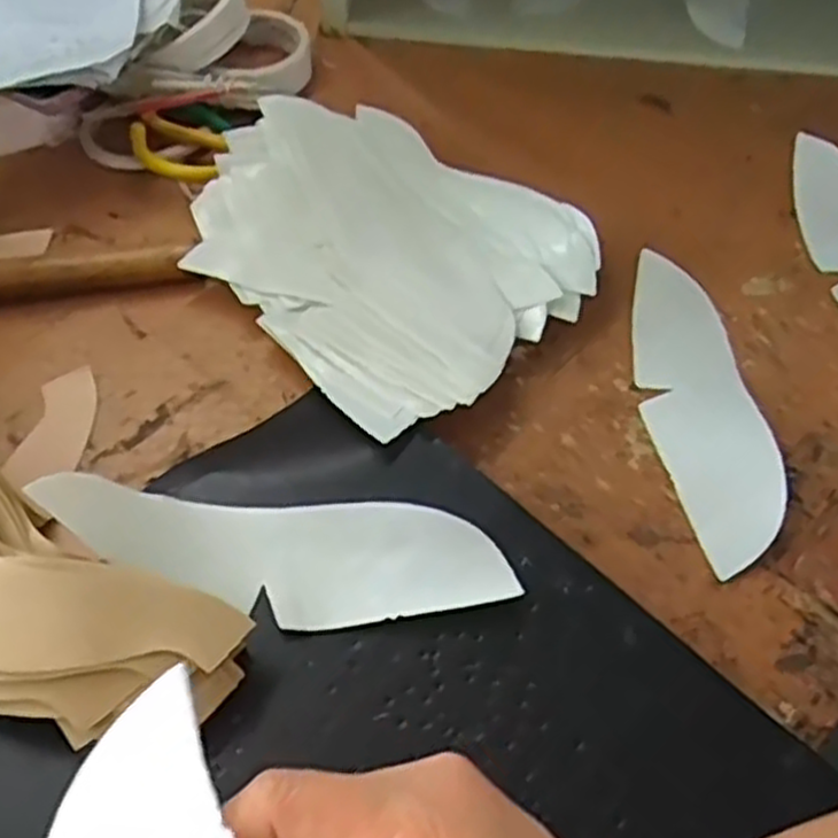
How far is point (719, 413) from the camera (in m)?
0.486
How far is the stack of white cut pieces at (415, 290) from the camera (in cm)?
53.1
